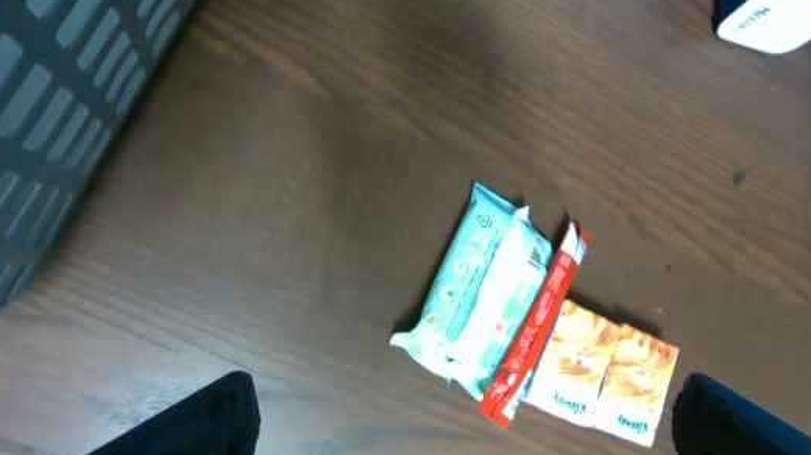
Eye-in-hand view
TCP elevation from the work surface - 246 mm
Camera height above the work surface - 340 mm
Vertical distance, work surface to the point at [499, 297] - 24 mm
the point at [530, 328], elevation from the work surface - 28 mm
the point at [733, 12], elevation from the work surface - 29 mm
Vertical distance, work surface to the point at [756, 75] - 0 mm
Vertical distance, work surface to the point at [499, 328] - 26 mm
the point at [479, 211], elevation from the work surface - 17 mm
